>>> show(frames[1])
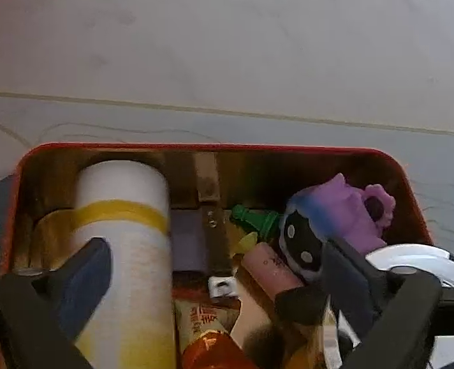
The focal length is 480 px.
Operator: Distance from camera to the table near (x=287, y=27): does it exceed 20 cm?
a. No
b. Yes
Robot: b. Yes
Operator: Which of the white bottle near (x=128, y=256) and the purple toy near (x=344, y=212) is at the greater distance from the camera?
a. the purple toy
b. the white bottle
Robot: a. the purple toy
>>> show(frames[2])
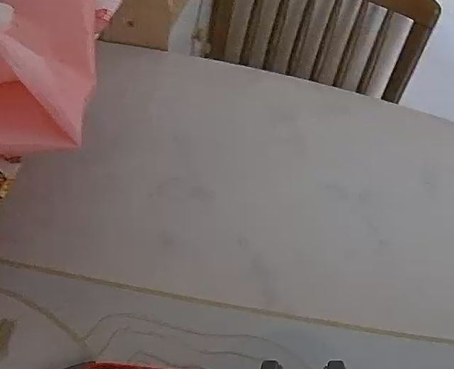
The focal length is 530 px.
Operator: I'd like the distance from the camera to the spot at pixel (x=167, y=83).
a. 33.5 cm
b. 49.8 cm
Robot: b. 49.8 cm
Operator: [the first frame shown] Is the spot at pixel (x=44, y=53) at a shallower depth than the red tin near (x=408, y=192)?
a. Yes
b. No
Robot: b. No
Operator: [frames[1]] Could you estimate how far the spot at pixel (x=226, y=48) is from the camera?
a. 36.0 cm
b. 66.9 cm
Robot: a. 36.0 cm
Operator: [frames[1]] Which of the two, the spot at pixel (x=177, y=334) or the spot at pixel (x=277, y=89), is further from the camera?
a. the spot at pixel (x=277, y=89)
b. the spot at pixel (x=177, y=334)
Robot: a. the spot at pixel (x=277, y=89)
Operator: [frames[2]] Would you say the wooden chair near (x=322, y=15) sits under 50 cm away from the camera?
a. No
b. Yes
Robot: a. No
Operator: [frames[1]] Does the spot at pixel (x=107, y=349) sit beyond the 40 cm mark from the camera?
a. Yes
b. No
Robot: b. No
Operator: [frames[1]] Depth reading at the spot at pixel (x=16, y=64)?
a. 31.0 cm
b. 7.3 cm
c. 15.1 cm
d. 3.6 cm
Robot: a. 31.0 cm
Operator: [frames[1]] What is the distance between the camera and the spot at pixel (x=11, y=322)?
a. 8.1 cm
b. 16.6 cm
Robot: a. 8.1 cm
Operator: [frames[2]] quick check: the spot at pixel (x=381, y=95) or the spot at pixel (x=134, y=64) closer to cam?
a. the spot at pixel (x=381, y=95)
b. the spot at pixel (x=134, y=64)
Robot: b. the spot at pixel (x=134, y=64)
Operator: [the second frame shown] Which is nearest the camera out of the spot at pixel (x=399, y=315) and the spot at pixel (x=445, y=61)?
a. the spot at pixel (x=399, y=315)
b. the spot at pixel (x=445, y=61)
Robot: a. the spot at pixel (x=399, y=315)
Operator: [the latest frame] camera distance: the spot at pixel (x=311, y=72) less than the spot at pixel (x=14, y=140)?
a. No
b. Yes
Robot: a. No
